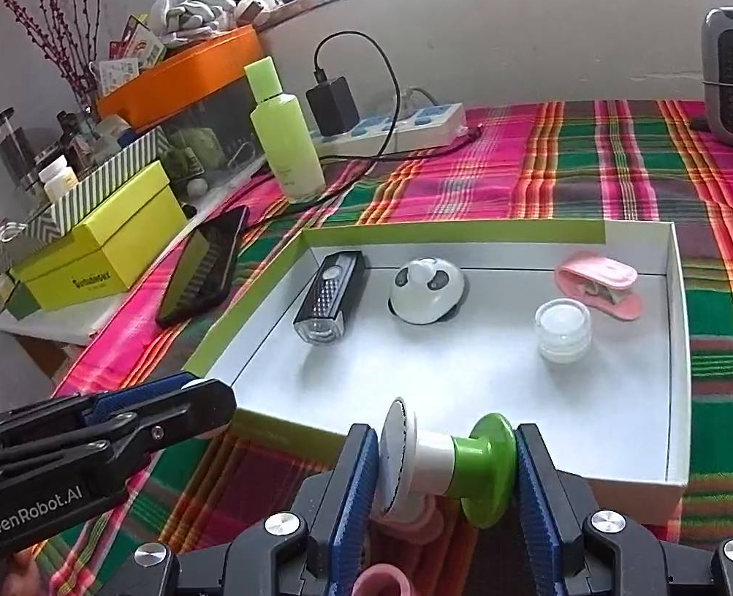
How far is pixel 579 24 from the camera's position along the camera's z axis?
1.515ft

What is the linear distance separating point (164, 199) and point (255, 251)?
0.727 ft

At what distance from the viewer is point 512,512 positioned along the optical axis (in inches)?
5.88

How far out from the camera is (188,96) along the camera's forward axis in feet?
1.82

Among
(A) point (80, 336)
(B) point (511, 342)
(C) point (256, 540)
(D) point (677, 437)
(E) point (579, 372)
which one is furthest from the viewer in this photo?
(A) point (80, 336)

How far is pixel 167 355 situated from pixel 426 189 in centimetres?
25.2

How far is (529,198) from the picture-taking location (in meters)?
0.31

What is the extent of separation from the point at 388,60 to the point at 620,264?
21.30 inches

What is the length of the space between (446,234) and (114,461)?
210 mm

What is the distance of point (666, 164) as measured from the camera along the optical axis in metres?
0.30

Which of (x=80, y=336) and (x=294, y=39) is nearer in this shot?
(x=80, y=336)

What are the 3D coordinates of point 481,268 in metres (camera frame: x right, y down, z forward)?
(0.069, -0.018, 0.265)

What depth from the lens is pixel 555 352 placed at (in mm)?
190

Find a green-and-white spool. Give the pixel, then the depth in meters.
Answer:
(443, 464), 0.106 meters

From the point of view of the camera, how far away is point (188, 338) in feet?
1.10

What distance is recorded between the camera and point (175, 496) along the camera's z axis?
0.22 metres

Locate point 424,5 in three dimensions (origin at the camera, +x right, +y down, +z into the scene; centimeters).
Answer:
(6.5, -41.4, 53.6)

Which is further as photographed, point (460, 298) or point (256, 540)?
point (460, 298)
